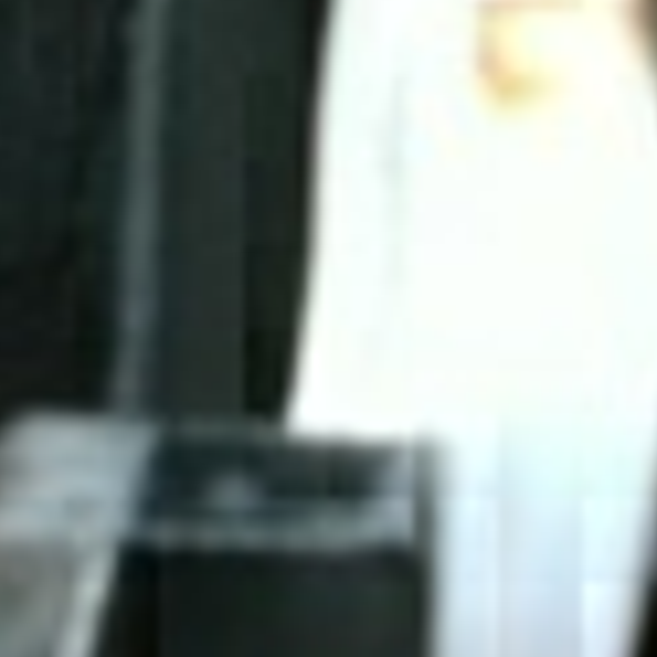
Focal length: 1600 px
Give me the range from the camera to the surface at 15,386. Answer in a sentence.
Answer: In this image, the depth of the surface at 15,386 is roughly 33.7 centimeters.
How much distance separates the camera from the surface at 58,47? Answer in a sentence.
Answer: The picture puts the surface at 58,47 at a depth of 28.5 centimeters.
The surface at 68,58 to the surface at 15,386, how far? Answer in a sentence.
Answer: The estimated distance from the surface at 15,386 to the surface at 68,58 is 8.0 centimeters.
Depth of the surface at 5,376 from the viewer? Answer in a sentence.
Answer: From the look of it, the surface at 5,376 is 33.3 centimeters from the camera.
Checking: how far is the surface at 37,354 from the surface at 111,323? Answer in a sentence.
Answer: The distance from the surface at 37,354 to the surface at 111,323 is 1.8 centimeters.
Say which is more distant from the camera: the surface at 37,354 or the surface at 68,58. Answer in a sentence.
Answer: Of the surface at 37,354 and the surface at 68,58, the more remote from the camera is the surface at 37,354.
Estimate the camera's range to the surface at 111,323. Answer in a sentence.
Answer: The surface at 111,323 lies at roughly 34.4 centimeters from the camera.
